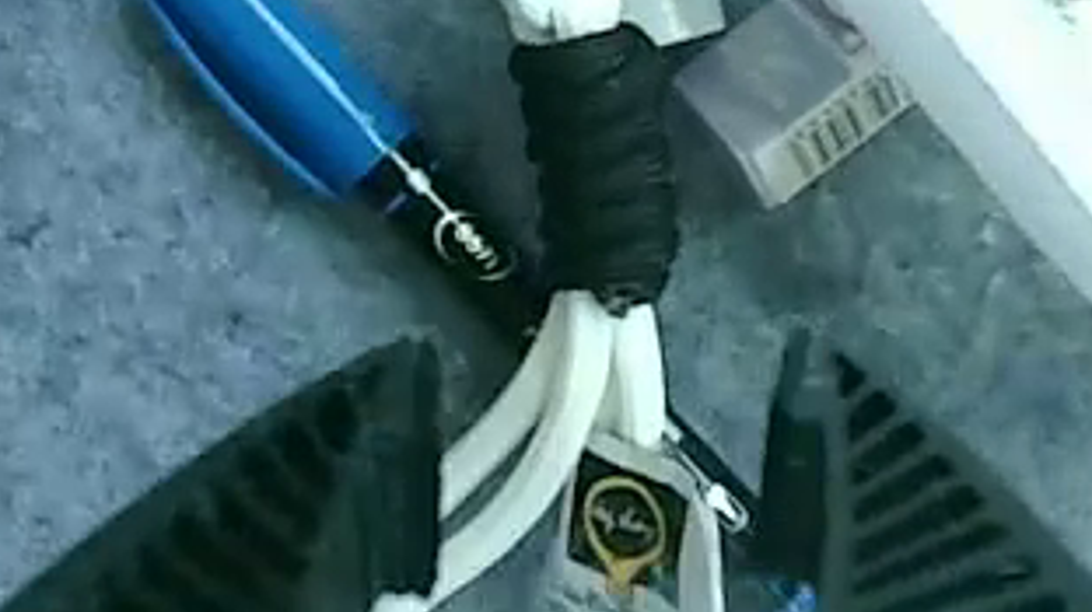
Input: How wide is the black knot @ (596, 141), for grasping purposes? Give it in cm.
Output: approx. 1.5 centimeters
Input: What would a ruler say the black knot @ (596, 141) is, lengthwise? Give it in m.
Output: approx. 0.031 meters
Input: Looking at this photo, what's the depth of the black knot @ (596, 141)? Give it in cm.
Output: approx. 17.8 centimeters
